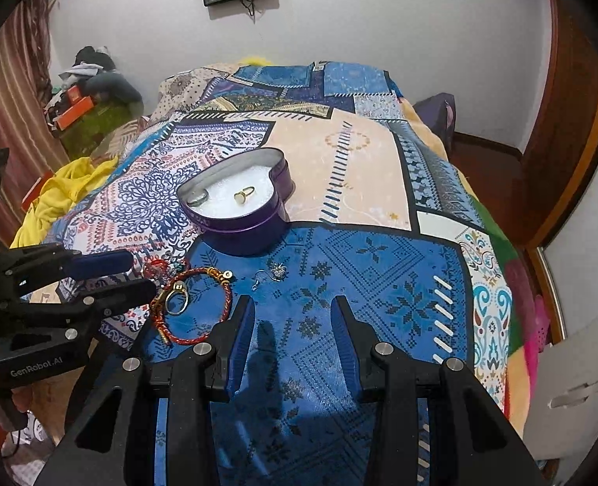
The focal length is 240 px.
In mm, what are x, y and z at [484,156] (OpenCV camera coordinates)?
(1362, -629, 1293)

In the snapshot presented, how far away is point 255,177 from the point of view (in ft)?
0.667

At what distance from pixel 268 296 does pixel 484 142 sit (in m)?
2.038

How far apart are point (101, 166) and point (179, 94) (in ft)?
1.026

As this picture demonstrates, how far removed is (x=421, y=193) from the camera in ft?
0.634

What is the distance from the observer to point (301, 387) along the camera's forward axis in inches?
4.34

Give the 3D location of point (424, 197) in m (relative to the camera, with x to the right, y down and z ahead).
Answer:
(0.111, -0.040, 0.190)

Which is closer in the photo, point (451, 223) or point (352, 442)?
point (352, 442)

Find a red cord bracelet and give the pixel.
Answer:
[203, 306]

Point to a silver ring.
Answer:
(198, 198)

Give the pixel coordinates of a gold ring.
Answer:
[243, 194]

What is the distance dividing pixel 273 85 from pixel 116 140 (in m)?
0.835

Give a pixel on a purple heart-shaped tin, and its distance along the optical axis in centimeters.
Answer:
[254,227], 15.5 centimeters

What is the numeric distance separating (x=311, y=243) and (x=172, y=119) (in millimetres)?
551

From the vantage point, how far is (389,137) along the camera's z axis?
27.4 centimetres

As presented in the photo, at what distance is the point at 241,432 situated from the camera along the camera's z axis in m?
0.095

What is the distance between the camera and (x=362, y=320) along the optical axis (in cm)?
12.8

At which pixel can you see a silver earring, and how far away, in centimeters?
(278,272), 15.9 centimeters

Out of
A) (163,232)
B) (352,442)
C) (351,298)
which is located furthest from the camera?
(163,232)

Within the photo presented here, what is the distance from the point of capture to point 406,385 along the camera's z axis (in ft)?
0.191

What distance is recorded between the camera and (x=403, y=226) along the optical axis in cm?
16.7

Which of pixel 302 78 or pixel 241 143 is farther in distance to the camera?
pixel 302 78
